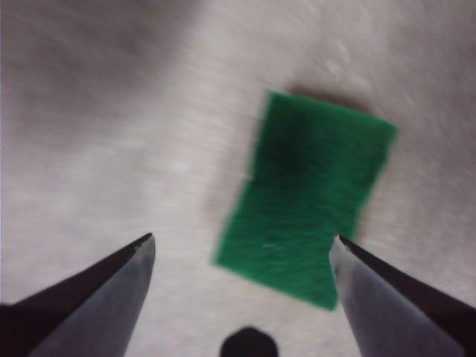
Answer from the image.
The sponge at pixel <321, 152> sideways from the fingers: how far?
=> right by 0.041 m
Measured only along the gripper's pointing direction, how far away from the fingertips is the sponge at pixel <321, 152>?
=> about 0.052 m
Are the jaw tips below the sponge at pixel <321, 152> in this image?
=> yes
